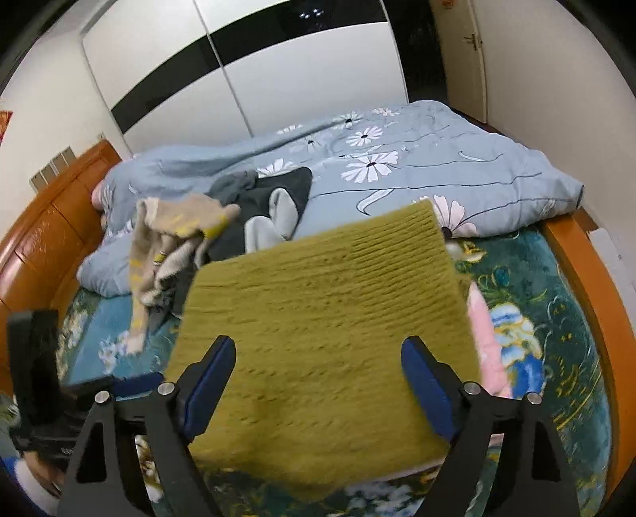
**40cm: is the spot at (124, 184) farther than that from the camera?**
yes

**Of the spot at (469, 231) and the spot at (370, 204), which has the smaller depth?**
the spot at (469, 231)

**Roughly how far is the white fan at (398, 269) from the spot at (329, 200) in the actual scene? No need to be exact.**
white fan not visible

